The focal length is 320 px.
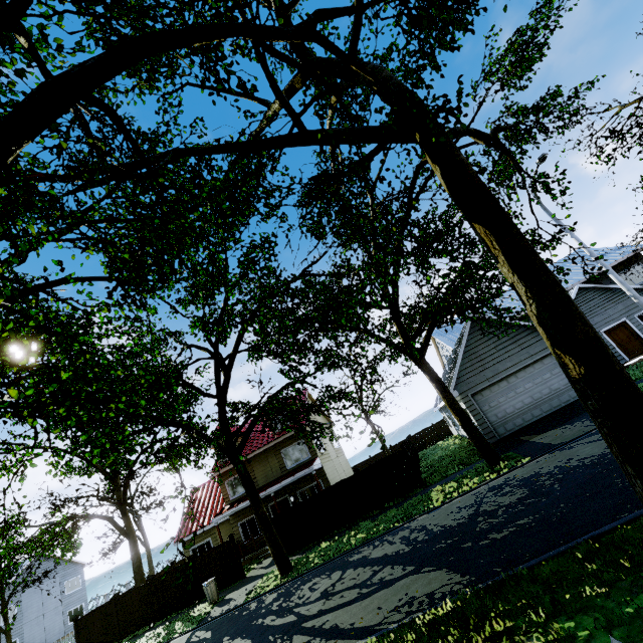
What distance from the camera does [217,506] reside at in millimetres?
25391

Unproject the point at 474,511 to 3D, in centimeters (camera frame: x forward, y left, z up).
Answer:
(970, -462, -575)

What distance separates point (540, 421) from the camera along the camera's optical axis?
613 inches

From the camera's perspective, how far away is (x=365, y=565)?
10.1m

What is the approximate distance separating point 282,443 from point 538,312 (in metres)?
22.1

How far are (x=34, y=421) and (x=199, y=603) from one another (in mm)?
14854

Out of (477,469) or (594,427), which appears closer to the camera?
(594,427)

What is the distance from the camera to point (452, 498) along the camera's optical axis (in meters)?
12.2

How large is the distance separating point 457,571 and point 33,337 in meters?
11.9

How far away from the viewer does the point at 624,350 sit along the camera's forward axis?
20.0 meters

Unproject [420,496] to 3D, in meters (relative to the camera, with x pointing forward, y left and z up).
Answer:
(14.66, -4.51, -8.00)

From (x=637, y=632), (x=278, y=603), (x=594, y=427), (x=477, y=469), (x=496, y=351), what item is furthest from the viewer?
(x=496, y=351)

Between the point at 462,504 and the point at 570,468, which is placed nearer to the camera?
the point at 570,468

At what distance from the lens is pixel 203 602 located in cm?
1703

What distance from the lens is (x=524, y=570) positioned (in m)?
5.59

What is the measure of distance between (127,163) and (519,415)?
19.2m

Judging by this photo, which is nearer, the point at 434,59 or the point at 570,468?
the point at 434,59

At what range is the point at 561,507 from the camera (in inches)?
282

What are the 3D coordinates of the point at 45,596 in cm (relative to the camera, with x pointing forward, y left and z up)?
(3628, 3112, -3101)

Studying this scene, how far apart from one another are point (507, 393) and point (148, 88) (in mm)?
20718

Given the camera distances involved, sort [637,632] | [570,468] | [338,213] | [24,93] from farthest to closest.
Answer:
[338,213], [570,468], [24,93], [637,632]

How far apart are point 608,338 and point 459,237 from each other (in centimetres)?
1310

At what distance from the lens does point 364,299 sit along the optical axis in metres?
10.4
